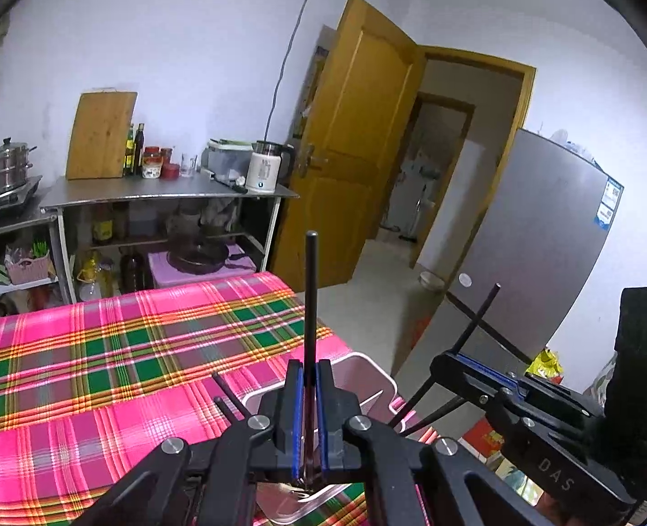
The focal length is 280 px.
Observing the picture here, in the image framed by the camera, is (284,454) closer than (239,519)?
No

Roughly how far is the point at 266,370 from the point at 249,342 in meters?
0.064

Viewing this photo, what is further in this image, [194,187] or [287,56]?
[287,56]

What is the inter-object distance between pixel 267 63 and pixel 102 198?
1.176 m

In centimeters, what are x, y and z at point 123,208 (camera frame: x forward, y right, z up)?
(110.8, -98.2, 30.2)

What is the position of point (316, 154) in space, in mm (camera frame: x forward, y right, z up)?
(1436, -36, 592)

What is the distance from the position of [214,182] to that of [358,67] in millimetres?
1012

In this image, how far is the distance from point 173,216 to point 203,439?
134.0cm

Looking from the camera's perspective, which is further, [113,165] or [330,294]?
[330,294]

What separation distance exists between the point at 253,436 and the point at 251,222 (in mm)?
1616

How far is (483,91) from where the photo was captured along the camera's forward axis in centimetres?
213.2

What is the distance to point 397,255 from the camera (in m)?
3.305

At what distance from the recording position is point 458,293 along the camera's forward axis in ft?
3.491

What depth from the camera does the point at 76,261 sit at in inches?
38.18

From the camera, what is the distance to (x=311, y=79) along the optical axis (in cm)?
153.3

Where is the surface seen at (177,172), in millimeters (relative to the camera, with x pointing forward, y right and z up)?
(1224, -725, 481)

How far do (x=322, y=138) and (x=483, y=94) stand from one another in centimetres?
211.3

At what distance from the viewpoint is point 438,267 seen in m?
2.899

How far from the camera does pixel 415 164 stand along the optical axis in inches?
138.48

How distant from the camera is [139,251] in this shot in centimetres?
127.2

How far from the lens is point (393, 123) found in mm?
1687

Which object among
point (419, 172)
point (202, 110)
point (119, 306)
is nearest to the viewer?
point (119, 306)

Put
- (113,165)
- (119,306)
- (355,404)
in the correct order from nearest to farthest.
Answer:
(355,404)
(119,306)
(113,165)
